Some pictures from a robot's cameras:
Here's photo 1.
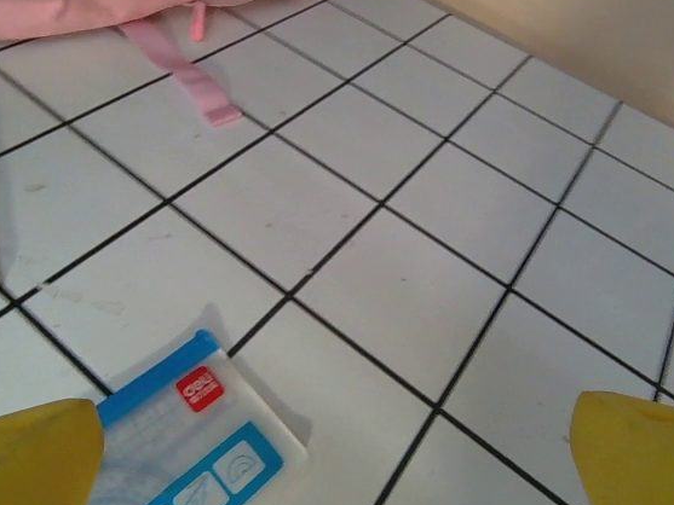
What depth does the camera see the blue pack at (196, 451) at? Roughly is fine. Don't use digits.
eight inches
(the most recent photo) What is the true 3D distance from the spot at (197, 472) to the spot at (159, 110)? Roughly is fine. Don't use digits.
ten inches
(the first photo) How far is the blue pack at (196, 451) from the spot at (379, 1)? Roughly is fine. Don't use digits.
nineteen inches
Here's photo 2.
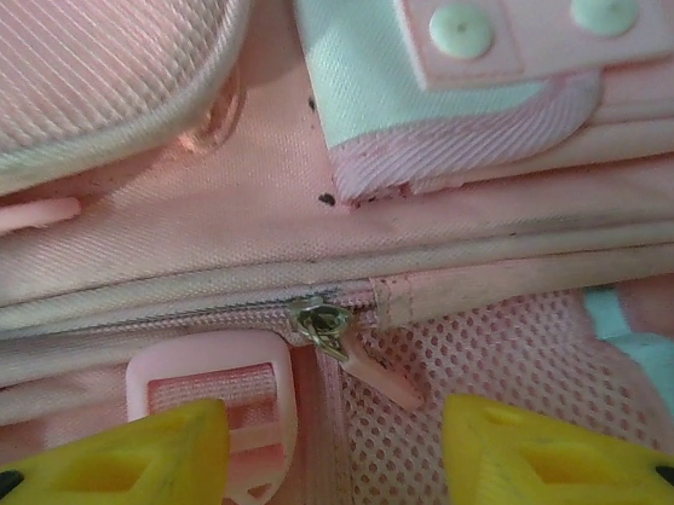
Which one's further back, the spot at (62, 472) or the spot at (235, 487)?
the spot at (235, 487)
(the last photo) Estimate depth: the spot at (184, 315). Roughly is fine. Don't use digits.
four inches
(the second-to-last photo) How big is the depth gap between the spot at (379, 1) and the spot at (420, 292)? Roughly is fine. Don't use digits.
nine inches
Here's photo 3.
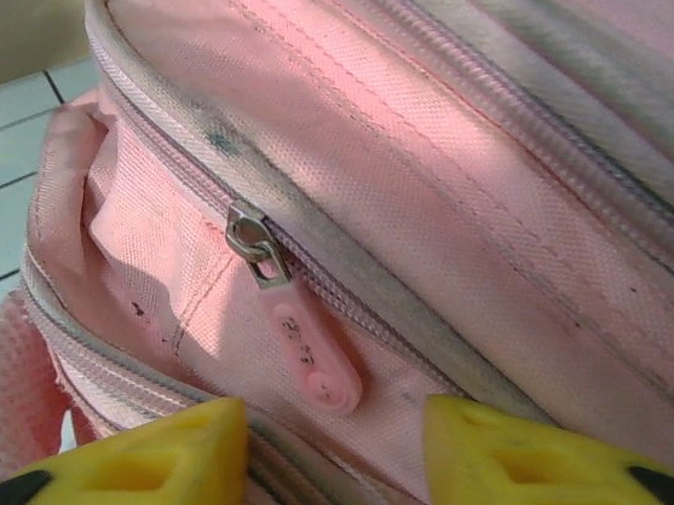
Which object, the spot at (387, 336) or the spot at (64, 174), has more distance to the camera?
the spot at (64, 174)
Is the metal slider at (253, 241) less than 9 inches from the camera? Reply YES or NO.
YES
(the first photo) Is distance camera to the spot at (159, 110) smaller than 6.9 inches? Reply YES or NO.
NO
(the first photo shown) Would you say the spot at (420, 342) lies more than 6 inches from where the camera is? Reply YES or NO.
YES
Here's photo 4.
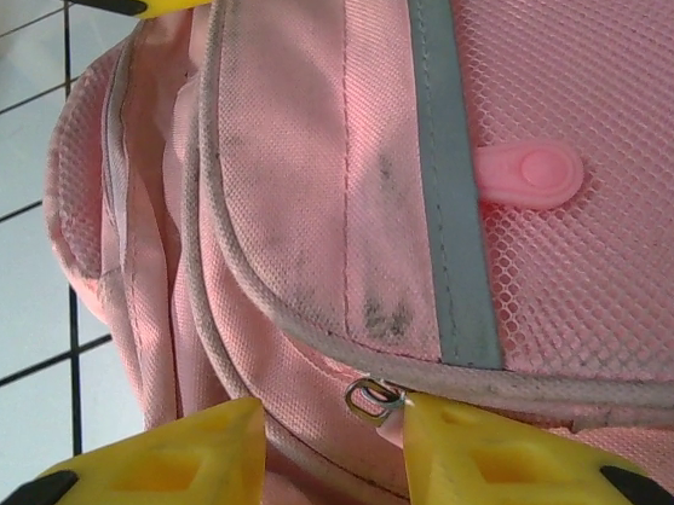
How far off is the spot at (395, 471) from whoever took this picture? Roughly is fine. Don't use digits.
four inches
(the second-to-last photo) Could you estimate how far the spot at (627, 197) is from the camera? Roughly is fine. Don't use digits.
three inches
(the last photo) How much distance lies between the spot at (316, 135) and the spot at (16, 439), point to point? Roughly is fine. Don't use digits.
seven inches
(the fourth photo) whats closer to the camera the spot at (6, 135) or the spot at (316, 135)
the spot at (316, 135)
